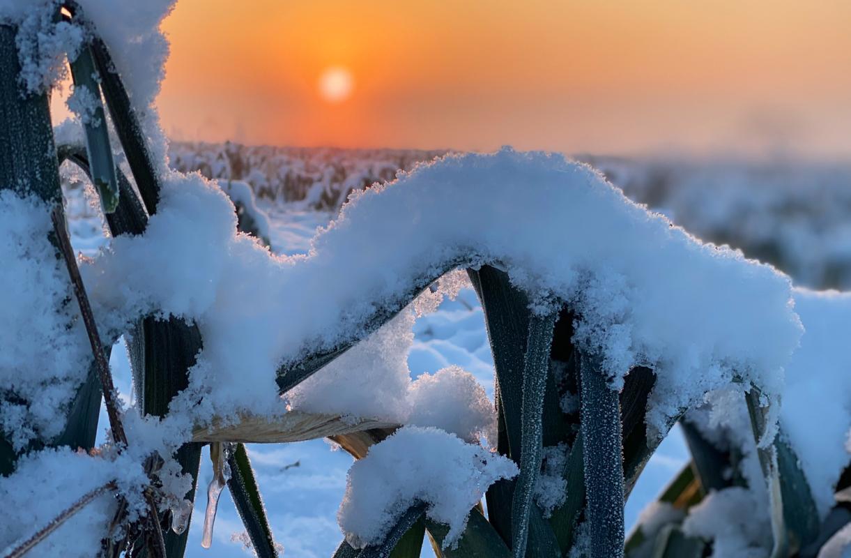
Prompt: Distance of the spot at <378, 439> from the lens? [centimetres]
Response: 68.4 centimetres

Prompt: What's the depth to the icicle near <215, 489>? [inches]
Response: 24.6 inches

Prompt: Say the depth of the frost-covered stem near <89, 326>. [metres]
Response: 0.518 metres

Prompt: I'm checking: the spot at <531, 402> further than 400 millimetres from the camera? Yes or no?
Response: yes

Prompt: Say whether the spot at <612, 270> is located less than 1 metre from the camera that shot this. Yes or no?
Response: yes

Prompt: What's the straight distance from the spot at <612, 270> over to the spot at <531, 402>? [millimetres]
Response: 104 millimetres

